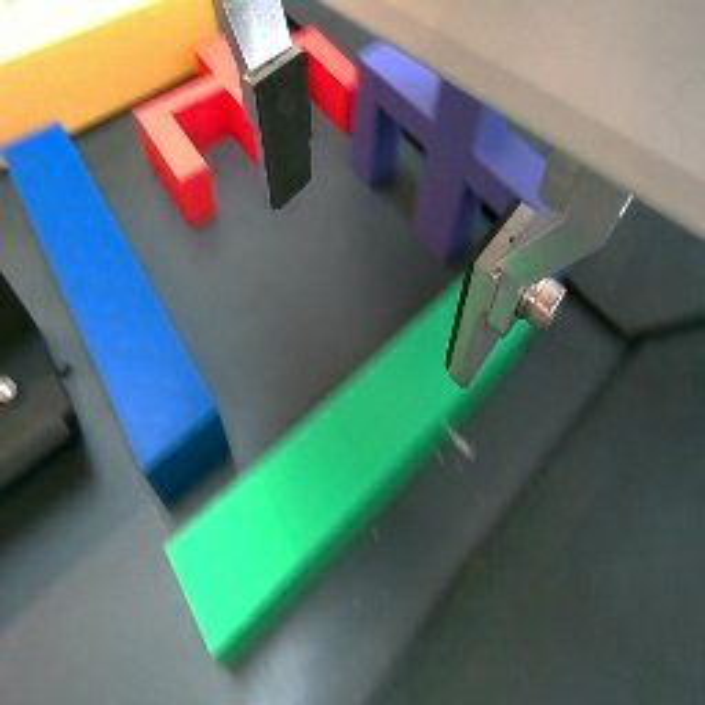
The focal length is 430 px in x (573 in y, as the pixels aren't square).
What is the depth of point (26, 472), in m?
0.213
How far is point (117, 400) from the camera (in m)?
0.194
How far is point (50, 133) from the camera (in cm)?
27.0
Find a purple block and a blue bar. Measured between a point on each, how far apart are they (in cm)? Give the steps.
Purple block: pixel (442, 136), depth ≈ 24.7 cm
Blue bar: pixel (117, 298), depth ≈ 21.8 cm
Offset across the image ≈ 18.7 cm
Depth offset = 24.7 − 21.8 = 2.9 cm
Total distance = √(offset across the image² + depth offset²) = √(18.7² + 2.9²) = 18.9 cm
